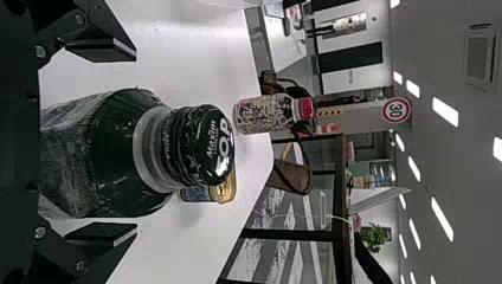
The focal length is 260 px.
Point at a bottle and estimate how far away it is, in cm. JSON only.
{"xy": [132, 150], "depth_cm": 10.8}
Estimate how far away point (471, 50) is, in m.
3.45
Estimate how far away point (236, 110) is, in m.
0.45
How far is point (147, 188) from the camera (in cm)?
11.6
